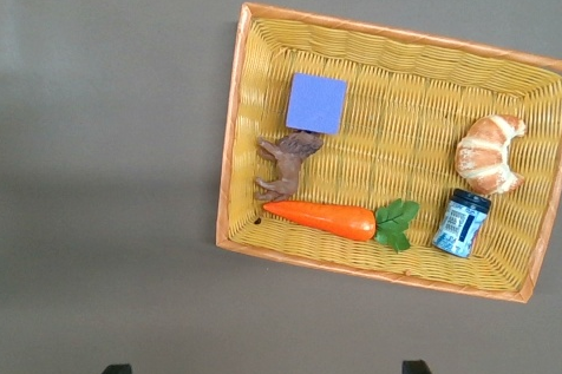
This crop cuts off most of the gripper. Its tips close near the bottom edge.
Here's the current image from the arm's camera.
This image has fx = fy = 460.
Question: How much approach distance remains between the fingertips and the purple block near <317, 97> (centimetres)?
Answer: About 36.7 centimetres.

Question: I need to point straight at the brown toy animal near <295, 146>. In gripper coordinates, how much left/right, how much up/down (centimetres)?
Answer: To line the gripper up with the brown toy animal near <295, 146> in its own frame, it should move 0.9 centimetres to the right and 8.1 centimetres up.

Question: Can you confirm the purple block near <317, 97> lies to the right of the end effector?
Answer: Yes.

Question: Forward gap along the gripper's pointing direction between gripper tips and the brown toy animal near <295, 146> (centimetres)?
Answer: The brown toy animal near <295, 146> is 40.4 centimetres ahead.

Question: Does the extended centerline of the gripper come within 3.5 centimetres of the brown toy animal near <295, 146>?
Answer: No.

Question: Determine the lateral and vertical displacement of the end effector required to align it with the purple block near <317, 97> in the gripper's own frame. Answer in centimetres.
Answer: Aligning the claw with the purple block near <317, 97> in the gripper's frame takes 3.3 centimetres to the right and 13.6 centimetres up.

